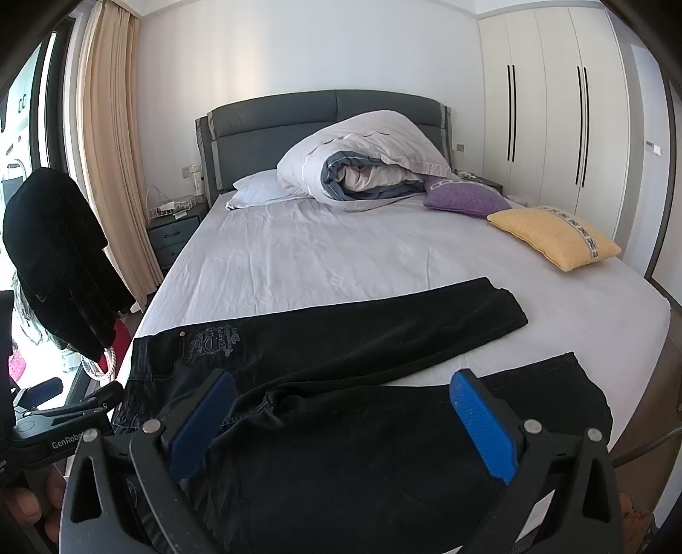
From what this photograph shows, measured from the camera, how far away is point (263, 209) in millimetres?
1108

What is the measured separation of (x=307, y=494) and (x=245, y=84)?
204.1 centimetres

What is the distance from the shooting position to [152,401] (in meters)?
0.305

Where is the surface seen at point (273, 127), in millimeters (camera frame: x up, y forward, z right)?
(1108, 1411, -444)

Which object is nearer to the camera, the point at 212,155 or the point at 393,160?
the point at 393,160

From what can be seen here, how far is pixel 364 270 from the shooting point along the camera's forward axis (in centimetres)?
63.2

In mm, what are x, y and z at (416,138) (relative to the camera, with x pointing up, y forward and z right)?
(777, 1082, 367)

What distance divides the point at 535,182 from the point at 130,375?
2.472 m

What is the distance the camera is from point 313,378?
12.97 inches

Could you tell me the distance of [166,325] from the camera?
0.473 m

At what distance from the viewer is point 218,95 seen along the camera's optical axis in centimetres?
124.0

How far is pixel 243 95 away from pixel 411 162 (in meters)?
1.260

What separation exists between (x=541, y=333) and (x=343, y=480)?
0.441 meters

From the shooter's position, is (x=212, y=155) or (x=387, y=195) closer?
(x=387, y=195)

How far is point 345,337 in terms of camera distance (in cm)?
38.7

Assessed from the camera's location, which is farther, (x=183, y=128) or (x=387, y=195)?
(x=183, y=128)

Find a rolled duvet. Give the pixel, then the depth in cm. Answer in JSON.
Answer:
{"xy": [362, 158], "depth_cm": 93.4}

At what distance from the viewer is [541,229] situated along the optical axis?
627 millimetres
